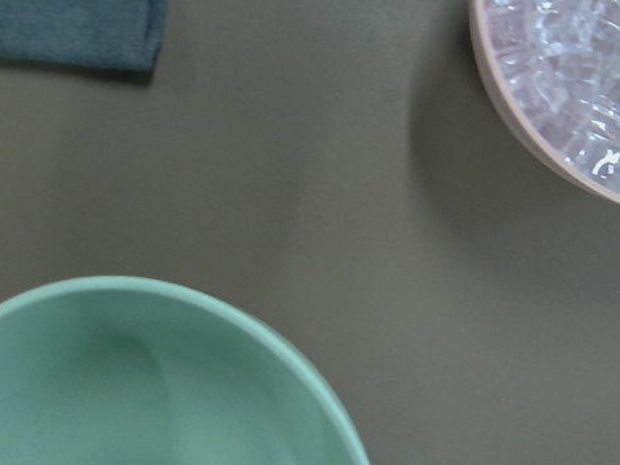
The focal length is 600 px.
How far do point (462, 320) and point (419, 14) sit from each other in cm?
17.5

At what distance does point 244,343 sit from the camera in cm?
18.3

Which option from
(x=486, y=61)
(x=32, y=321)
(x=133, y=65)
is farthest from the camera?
(x=133, y=65)

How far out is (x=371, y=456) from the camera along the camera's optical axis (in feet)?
1.127

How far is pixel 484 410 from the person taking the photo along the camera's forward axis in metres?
0.342

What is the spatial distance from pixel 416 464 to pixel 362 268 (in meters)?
0.116

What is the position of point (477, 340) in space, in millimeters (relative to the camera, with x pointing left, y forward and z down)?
(-96, 340, 62)

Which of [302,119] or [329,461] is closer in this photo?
[329,461]

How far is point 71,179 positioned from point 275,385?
20.8cm

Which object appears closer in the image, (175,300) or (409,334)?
(175,300)

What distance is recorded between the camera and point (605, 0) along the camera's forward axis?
11.11 inches

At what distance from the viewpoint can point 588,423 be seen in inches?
13.44

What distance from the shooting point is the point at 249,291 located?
339mm

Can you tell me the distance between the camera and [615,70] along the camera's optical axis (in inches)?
11.24

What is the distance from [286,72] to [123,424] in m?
0.210

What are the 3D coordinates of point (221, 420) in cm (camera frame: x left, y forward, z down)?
(2.9, 19.8, 6.1)

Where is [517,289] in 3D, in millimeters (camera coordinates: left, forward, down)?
(-118, 338, 32)

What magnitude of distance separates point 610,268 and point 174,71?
0.272m

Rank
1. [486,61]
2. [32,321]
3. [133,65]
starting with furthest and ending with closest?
[133,65]
[486,61]
[32,321]

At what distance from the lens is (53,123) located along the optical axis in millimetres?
336

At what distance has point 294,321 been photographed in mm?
340

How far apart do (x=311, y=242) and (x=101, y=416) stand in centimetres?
16.8

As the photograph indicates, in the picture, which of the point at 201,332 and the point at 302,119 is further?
the point at 302,119
